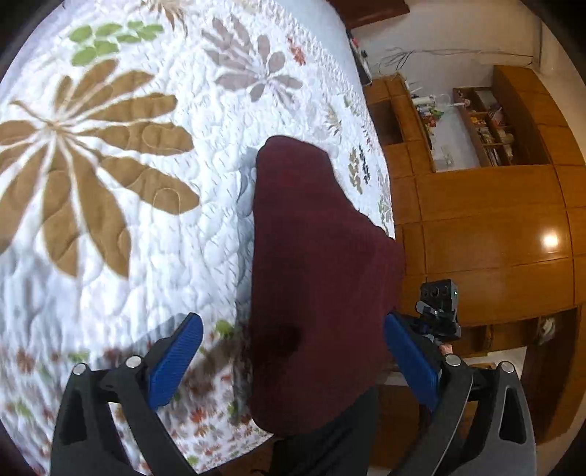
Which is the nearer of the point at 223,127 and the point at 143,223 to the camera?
the point at 143,223

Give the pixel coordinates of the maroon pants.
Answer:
(314,293)

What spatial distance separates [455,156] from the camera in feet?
5.619

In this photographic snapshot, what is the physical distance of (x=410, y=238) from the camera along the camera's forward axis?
1435mm

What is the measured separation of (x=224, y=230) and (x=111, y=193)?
7.7 cm

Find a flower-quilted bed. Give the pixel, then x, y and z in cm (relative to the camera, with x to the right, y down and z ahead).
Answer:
(154, 234), at (-7.2, -0.8, 10.2)

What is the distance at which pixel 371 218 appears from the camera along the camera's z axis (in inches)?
17.74

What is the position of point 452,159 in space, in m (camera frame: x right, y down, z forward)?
(1.615, -0.910, 1.730)

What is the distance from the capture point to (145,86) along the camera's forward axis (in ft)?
0.313

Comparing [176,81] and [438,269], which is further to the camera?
[438,269]

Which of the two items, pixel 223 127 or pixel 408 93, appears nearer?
pixel 223 127

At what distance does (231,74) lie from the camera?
16.3 cm

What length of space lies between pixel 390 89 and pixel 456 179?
1076mm

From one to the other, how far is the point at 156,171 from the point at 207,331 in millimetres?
100

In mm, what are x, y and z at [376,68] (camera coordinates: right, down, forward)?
(787, -1703, 1501)

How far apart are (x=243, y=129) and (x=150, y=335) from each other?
166mm

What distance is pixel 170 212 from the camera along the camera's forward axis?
0.111m

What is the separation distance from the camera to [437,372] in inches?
2.46

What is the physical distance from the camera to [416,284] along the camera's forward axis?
138.5 cm
